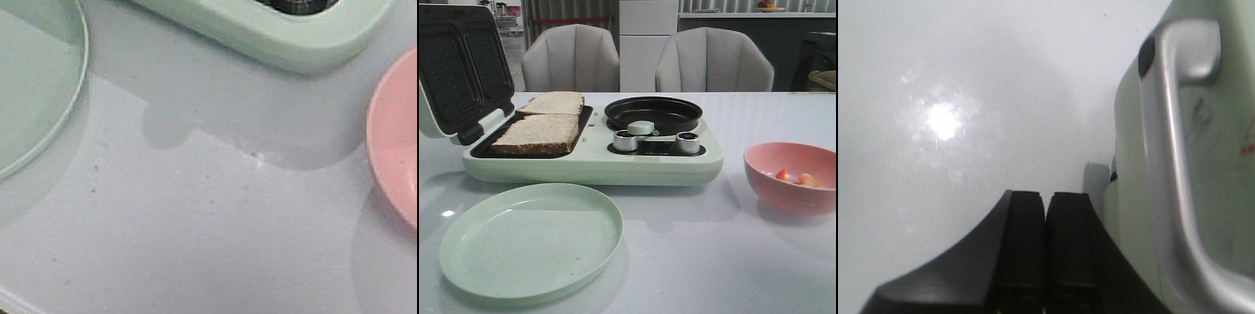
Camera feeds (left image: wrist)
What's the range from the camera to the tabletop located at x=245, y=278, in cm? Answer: 39.4
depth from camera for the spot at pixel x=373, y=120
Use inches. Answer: 14.4
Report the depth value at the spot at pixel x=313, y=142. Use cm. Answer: 43.0
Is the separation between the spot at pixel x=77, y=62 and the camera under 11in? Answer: no
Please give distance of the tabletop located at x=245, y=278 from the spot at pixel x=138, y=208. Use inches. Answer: 2.9
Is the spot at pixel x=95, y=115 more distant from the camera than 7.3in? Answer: yes
